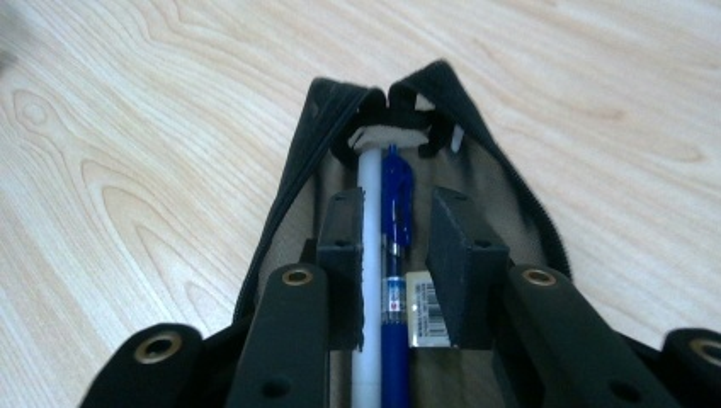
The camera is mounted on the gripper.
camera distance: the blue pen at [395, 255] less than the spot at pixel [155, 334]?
no

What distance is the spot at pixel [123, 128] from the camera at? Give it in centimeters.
roughly 23.9 centimeters

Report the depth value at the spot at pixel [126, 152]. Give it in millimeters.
roughly 230 millimeters

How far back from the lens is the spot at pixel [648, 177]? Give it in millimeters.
roughly 188 millimeters

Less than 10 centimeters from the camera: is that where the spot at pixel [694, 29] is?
no

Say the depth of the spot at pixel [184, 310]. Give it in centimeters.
roughly 18.4 centimeters

